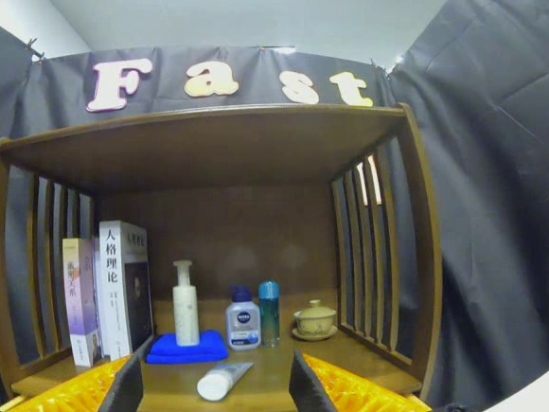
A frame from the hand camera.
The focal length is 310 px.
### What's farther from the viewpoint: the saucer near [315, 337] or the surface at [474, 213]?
surface at [474, 213]

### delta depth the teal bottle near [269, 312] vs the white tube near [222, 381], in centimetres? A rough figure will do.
23

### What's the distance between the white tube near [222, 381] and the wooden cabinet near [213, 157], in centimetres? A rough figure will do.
37

